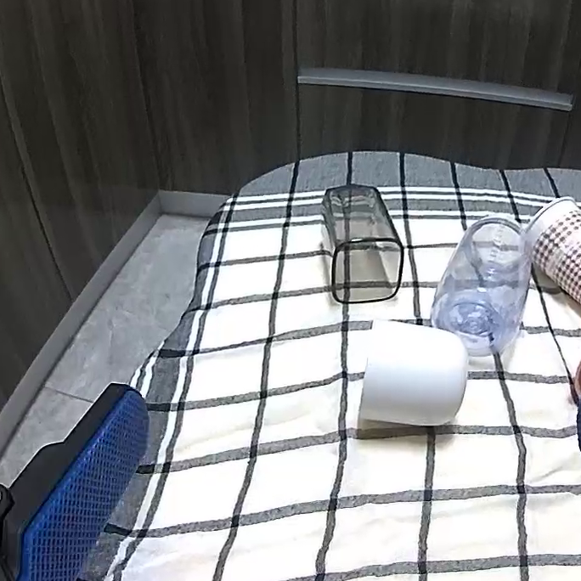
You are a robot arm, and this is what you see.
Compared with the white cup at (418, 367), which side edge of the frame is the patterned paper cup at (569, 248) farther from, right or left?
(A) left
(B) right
A

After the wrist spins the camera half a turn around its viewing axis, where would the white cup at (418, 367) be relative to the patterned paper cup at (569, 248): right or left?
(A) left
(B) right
B

